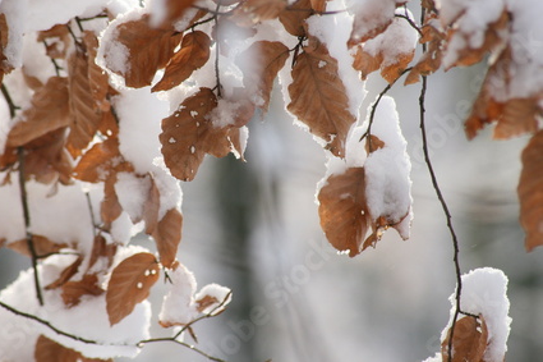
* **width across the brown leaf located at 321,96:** 35 millimeters
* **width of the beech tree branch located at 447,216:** 3 millimeters
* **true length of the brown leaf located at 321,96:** 68 millimeters
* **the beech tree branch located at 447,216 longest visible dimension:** 167 millimeters
